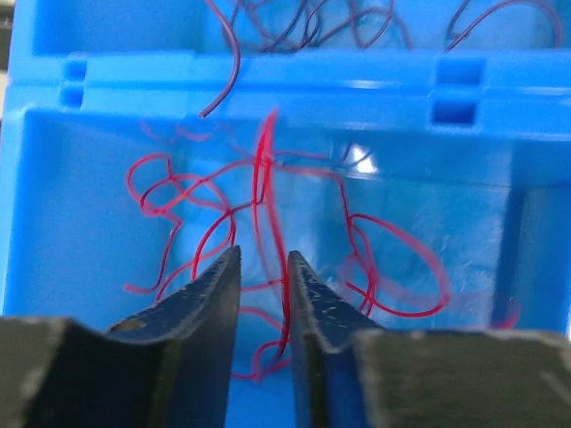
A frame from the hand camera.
In terms of distance to the camera, between the point at (500,176) and the point at (128,117) the larger belongs to the point at (500,176).
distance from the point at (128,117) to the point at (548,145) is roughly 5.3 inches
From the lens, the point at (76,1) is about 6.4 inches away.
The Euclidean distance from the point at (457,205) to the point at (52,396) measures 7.9 inches.
The camera sees the point at (457,205) at a depth of 7.9 inches.
The distance separating the point at (97,154) and the point at (76,1) is roughly 2.7 inches.
Of the point at (52,396) and the point at (548,145), the one farther from the camera is the point at (548,145).
